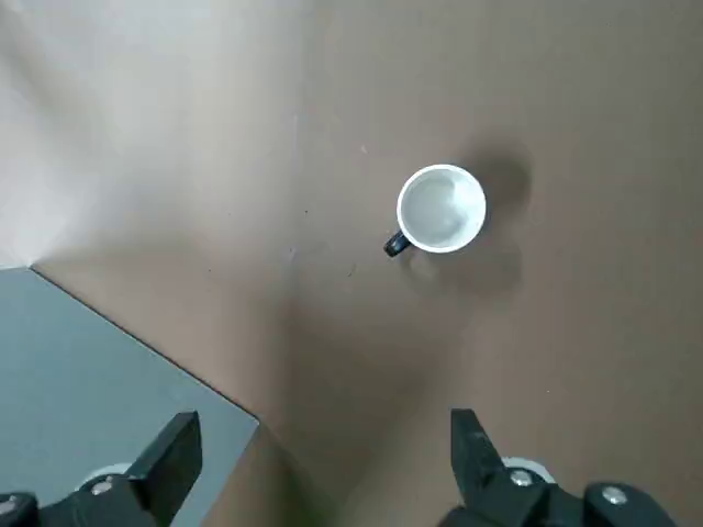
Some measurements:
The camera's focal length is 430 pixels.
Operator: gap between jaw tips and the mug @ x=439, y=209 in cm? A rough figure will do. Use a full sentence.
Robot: Measured at the fingertips, my distance to the mug @ x=439, y=209 is 42 centimeters.
